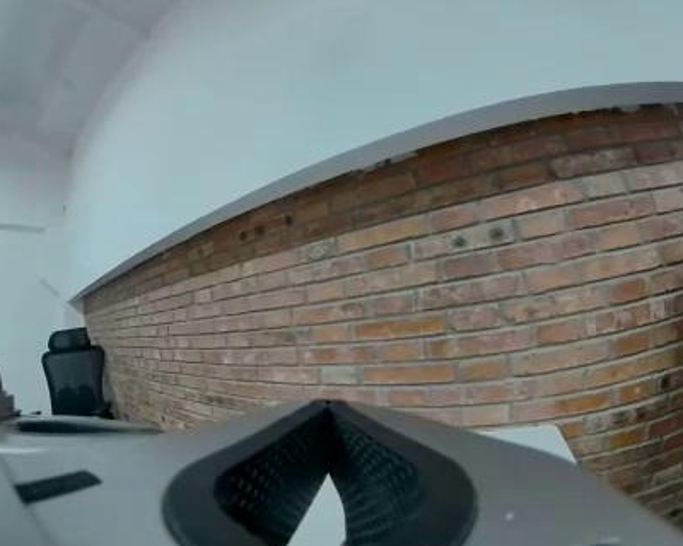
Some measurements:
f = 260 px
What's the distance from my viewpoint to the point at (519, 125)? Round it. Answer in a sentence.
It's about 48 cm away.
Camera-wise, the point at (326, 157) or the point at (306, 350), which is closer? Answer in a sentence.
That would be the point at (326, 157).
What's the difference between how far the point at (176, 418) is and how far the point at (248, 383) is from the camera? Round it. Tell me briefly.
Just about 22 cm.
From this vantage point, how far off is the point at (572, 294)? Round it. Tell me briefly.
Somewhere near 44 cm.
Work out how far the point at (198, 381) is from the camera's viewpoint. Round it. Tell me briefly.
Close to 93 cm.
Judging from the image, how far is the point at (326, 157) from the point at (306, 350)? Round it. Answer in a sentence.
My estimate is 51 cm.
